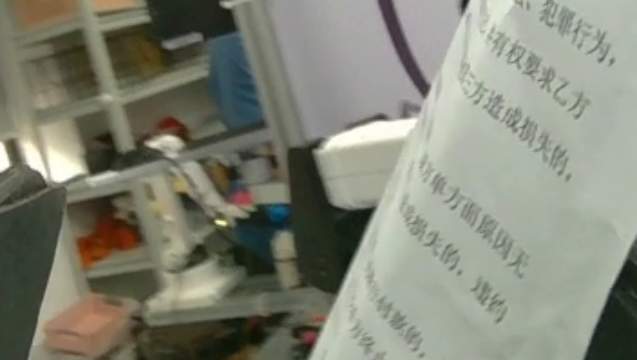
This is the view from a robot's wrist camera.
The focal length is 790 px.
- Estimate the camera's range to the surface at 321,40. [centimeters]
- 80.8 centimetres
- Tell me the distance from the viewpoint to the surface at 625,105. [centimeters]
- 9.7 centimetres
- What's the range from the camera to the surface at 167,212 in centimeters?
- 170.0 centimetres
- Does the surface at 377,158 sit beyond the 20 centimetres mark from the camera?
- yes
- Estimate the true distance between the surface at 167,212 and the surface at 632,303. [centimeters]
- 164.4 centimetres
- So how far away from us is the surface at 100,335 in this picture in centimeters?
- 264.3 centimetres
